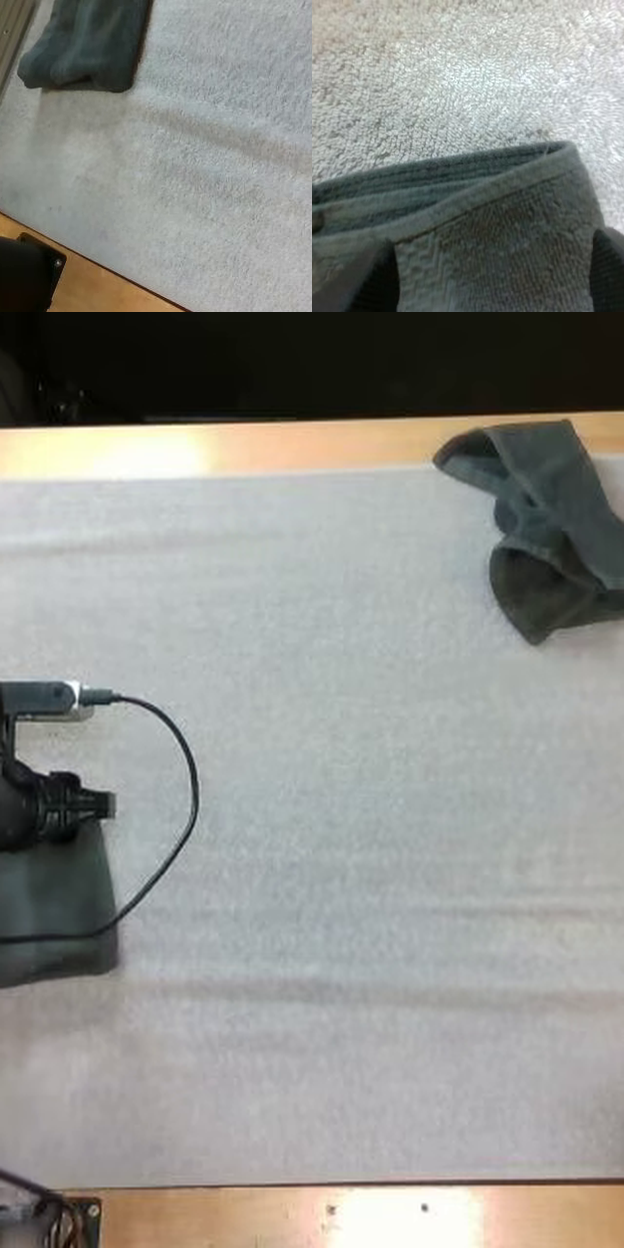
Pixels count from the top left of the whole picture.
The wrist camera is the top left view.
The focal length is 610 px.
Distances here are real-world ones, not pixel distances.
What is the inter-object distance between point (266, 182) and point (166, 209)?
10.0 cm

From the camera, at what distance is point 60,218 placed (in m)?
0.631

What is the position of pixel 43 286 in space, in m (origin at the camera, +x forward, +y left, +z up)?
(0.601, 0.113, -0.131)

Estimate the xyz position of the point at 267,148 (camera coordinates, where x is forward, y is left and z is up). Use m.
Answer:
(0.492, -0.090, 0.005)

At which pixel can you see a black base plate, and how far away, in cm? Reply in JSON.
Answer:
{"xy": [15, 286], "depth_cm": 57.0}

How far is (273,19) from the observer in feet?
1.724

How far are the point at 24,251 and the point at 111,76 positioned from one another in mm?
197

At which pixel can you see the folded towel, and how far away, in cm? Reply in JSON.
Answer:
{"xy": [95, 23], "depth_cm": 64.5}

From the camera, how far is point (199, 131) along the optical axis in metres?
0.542

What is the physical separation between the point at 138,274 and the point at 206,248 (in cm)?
7.6

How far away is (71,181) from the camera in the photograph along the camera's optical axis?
635 mm

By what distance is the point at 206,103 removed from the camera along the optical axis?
548 mm

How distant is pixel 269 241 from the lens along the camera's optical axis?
1.536 feet

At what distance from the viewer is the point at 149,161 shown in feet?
1.875

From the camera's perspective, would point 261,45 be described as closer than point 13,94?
Yes

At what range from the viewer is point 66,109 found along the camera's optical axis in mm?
673

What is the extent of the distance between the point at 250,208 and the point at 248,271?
50 mm
